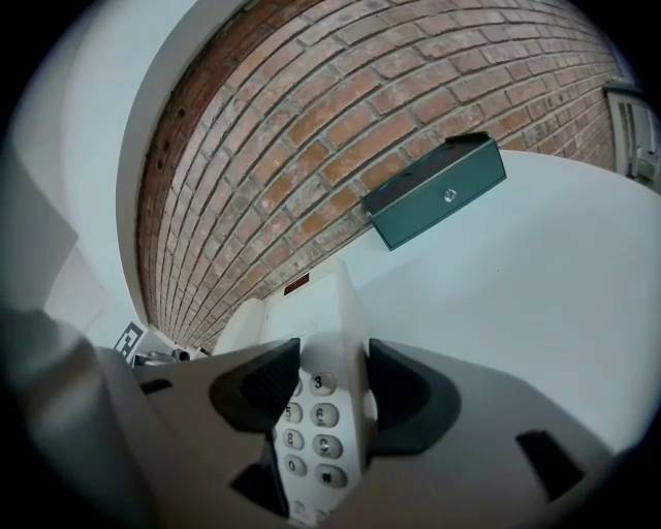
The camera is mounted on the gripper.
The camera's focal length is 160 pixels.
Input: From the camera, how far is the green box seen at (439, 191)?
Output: 7.4 inches
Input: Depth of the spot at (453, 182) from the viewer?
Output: 6.9 inches
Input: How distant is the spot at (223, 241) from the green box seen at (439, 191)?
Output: 22.7 inches
